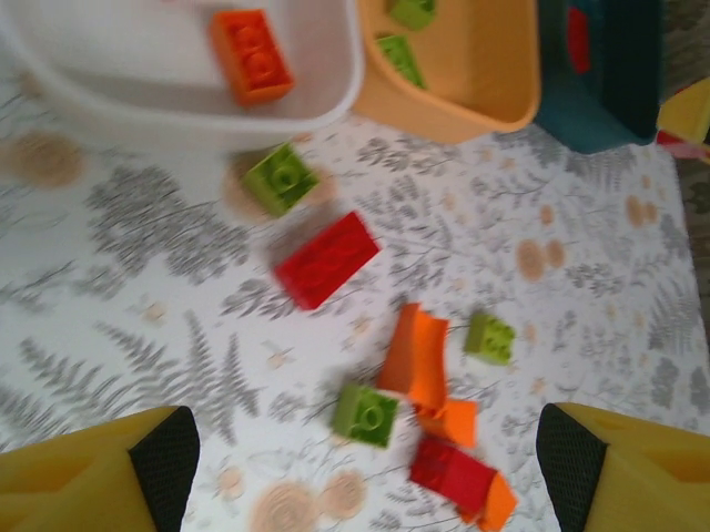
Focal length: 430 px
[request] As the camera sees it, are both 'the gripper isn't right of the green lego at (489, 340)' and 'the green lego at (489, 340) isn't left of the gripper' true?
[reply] Yes.
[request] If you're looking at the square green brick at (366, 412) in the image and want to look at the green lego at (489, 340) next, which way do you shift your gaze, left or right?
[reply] Right.
